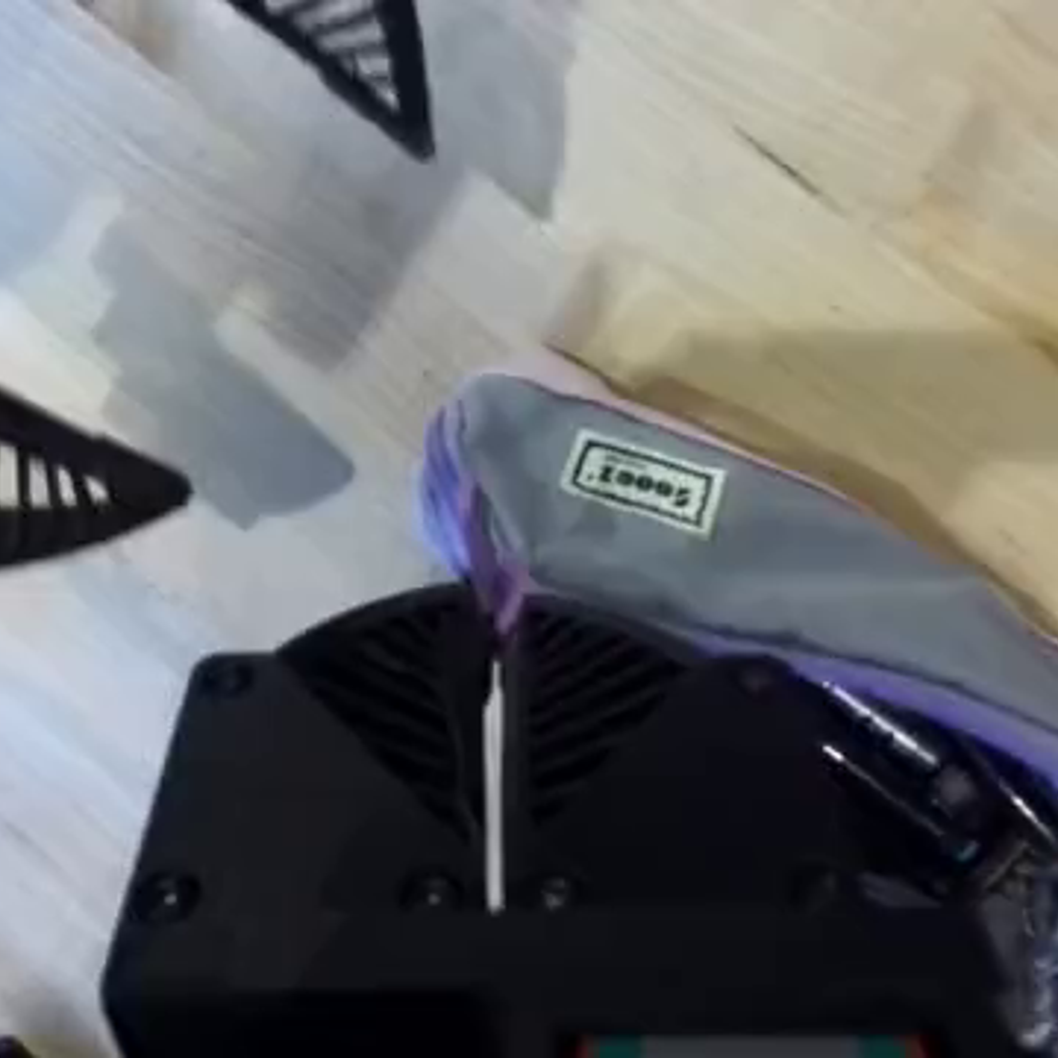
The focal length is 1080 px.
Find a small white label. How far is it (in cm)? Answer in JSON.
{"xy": [624, 474], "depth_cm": 27.6}
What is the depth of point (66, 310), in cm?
36.2
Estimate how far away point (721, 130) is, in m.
0.315
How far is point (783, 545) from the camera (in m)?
0.258
